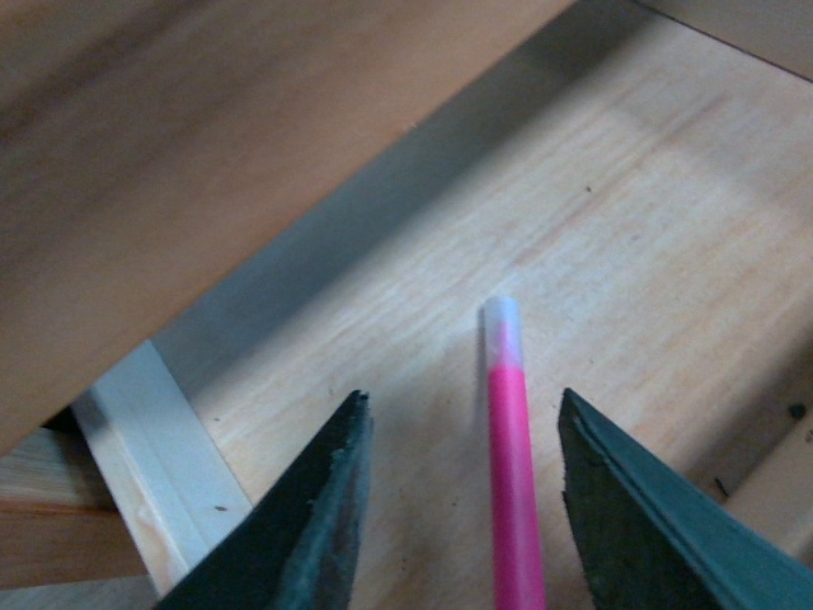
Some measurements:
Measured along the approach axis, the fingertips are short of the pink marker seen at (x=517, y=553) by 0.4 in.
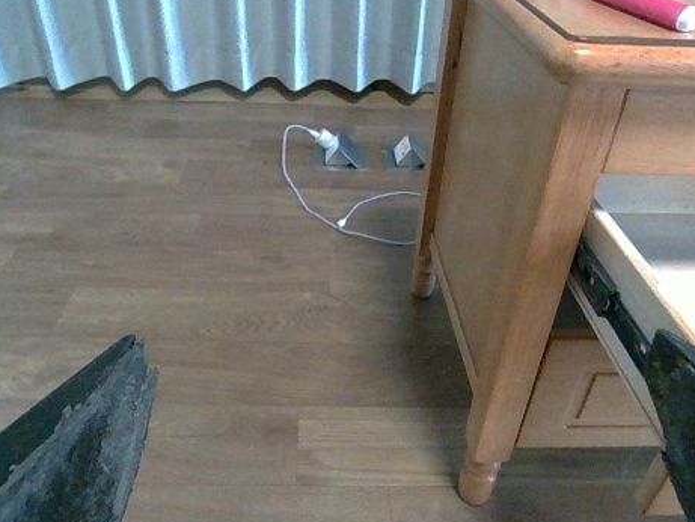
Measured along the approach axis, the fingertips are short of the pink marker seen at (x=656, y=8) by 13.3 in.
